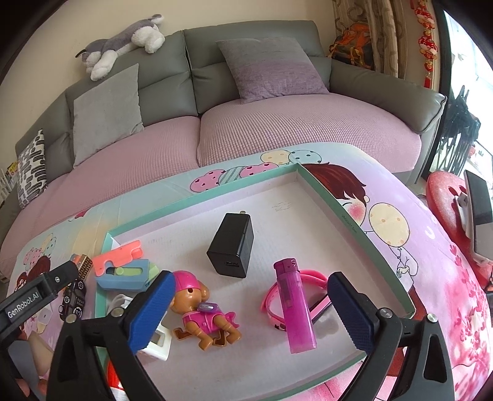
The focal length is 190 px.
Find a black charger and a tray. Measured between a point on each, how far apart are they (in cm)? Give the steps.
Black charger: pixel (230, 250), depth: about 15.9 cm
Tray: pixel (298, 220), depth: about 22.1 cm
Offset across the image: about 7.9 cm
Depth offset = 22.1 - 15.9 = 6.2 cm
Total distance = sqrt(offset across the image^2 + depth offset^2) = sqrt(7.9^2 + 6.2^2) = 10.0 cm
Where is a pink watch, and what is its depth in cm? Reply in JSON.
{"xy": [314, 277], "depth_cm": 15.4}
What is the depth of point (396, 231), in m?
0.180
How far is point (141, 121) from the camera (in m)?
0.654
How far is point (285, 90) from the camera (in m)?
0.641
